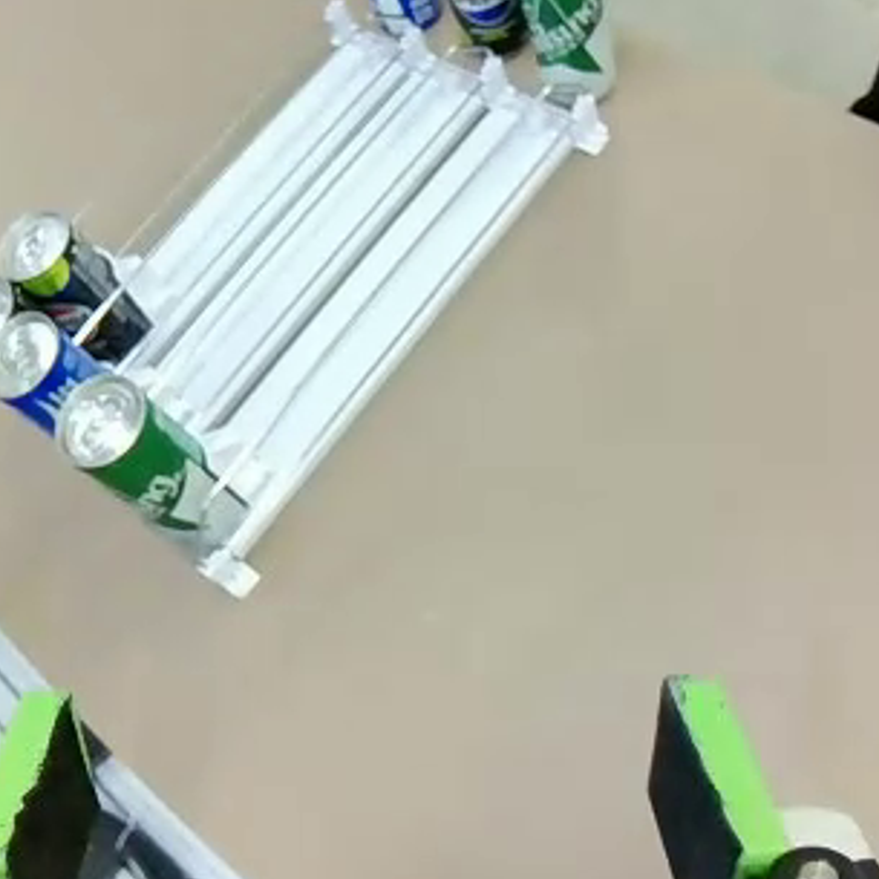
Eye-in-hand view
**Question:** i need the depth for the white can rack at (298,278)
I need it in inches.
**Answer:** About 27.0 inches.

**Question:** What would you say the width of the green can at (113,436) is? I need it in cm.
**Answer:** That'd be about 4.7 centimetres.

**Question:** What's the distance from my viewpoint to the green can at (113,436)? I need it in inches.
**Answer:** Its depth is about 19.9 inches.

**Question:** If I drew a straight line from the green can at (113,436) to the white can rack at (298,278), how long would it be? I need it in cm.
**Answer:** Estimated: 21.7 centimetres.

